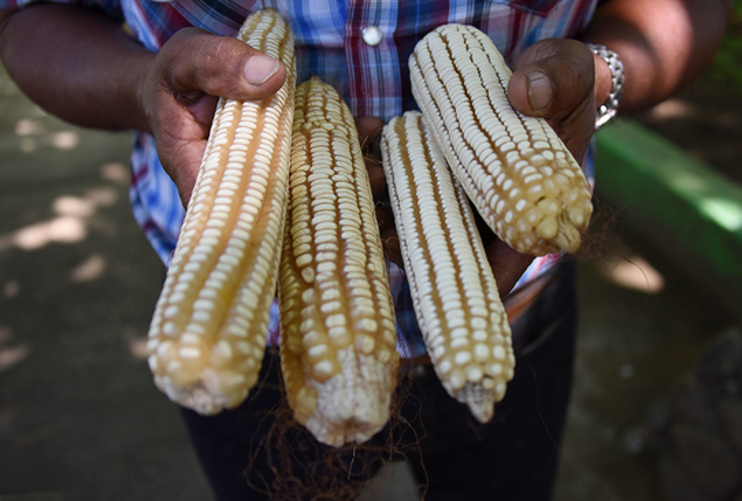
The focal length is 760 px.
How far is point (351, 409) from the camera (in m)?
0.331
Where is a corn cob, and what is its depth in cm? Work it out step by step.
Position in the image: (227, 245)
Opposite edges: (195, 409), (277, 13)
Apparent size = √((277 - 195)² + (409 - 13)²) = 404 px
Real size ≈ 18.3 cm
Distance from the camera = focal length · real size / apparent size = 760 · 18.3 / 404 = 34.4 cm
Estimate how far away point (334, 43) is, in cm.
46.7
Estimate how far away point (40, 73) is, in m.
0.517
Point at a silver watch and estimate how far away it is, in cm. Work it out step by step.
Position in the image: (615, 84)
Opposite edges: (604, 45), (609, 119)
Apparent size = √((609 - 604)² + (119 - 45)²) = 74 px
Real size ≈ 4.9 cm
Distance from the camera = focal length · real size / apparent size = 760 · 4.9 / 74 = 50.3 cm
